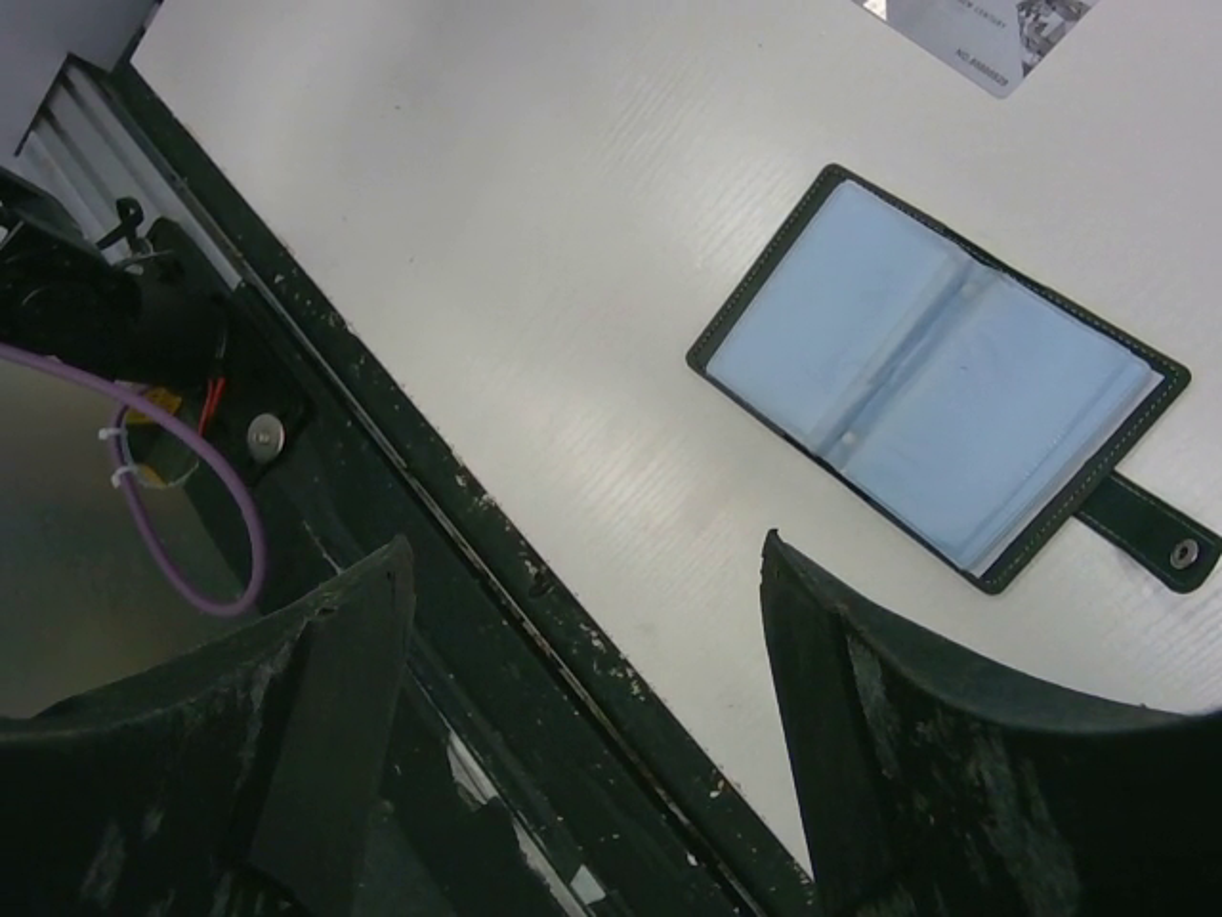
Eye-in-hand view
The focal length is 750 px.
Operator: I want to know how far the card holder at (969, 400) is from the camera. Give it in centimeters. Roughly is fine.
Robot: About 28 centimeters.
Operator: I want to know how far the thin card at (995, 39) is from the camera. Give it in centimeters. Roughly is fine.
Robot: About 29 centimeters.
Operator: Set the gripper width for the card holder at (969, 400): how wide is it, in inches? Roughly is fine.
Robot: About 4 inches.
